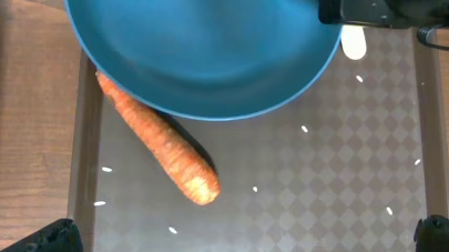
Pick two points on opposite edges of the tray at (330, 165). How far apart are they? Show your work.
Physical size ≈ 31.2 cm
Opposite edges: (72, 168), (447, 168)
Size in the image = 447 − 72 = 375 px
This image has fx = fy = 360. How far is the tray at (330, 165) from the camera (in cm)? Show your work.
Distance = focal length × physical size / size in the image = 360 × 31.2 / 375 = 30.0 cm
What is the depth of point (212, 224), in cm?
27.4
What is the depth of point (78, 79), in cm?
27.6
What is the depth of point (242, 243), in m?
0.28
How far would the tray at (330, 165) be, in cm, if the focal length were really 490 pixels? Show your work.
Distance = focal length × physical size / size in the image = 490 × 31.2 / 375 = 40.8 cm
